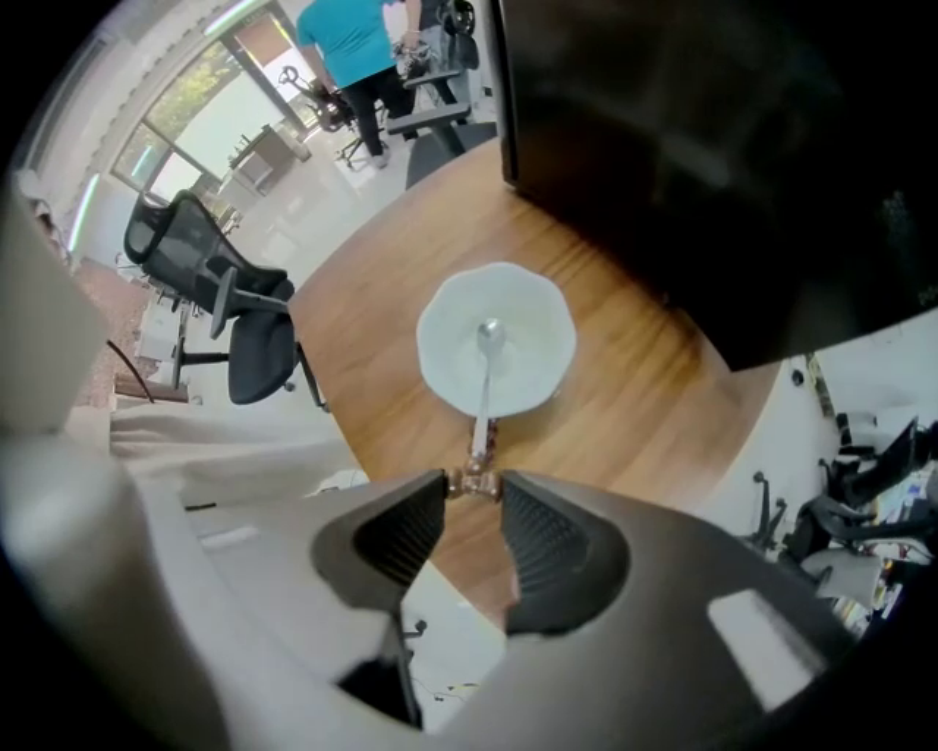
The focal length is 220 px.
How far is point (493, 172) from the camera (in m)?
0.266
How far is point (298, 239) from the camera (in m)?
1.616
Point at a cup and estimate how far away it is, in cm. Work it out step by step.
Position in the image: (438, 346)
Opposite edges: (419, 364), (571, 318)
Size in the image = sqrt((571 - 419)^2 + (364 - 318)^2) = 159 px
True size ≈ 10.3 cm
Distance from the camera = focal length * true size / size in the image = 220 * 10.3 / 159 = 14.3 cm
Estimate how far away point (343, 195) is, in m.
1.573
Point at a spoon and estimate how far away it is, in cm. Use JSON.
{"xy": [491, 336], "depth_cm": 14.6}
